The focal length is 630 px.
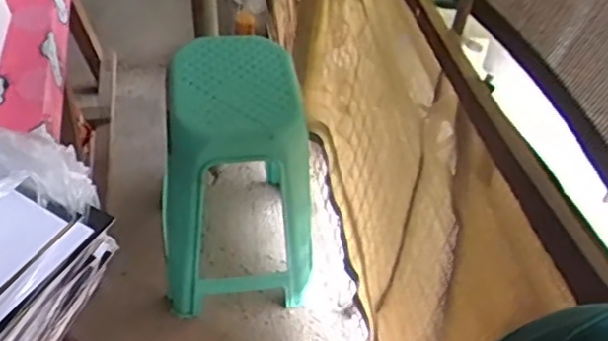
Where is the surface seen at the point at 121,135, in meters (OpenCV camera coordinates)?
(-0.602, -0.116, 2.086)

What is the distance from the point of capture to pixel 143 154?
2.117 metres

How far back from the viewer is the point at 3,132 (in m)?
0.629

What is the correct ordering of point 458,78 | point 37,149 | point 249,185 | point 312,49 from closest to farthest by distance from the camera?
point 37,149
point 458,78
point 312,49
point 249,185

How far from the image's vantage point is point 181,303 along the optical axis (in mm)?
1628

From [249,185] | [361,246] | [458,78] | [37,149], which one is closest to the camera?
[37,149]

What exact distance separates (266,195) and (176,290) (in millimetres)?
507

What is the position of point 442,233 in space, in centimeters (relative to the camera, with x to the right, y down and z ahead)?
(23.7, 10.7, 108.1)

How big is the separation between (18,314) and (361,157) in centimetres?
113.3

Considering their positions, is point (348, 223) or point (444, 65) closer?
point (444, 65)

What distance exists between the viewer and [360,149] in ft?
5.246

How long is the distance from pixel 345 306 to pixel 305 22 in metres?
0.806

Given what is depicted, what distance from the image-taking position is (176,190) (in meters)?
1.438

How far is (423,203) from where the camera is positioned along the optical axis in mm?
1139

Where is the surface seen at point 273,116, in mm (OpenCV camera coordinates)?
(-62, -111, 1307)

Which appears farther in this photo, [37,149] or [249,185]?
[249,185]

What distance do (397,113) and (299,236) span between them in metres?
0.449

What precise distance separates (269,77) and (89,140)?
1.968ft

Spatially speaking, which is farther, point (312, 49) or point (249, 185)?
point (249, 185)

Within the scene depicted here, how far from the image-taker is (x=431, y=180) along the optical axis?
1.085 metres

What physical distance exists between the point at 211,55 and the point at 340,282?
0.776 m

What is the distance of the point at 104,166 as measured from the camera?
1744 millimetres

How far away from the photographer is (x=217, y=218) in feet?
6.275
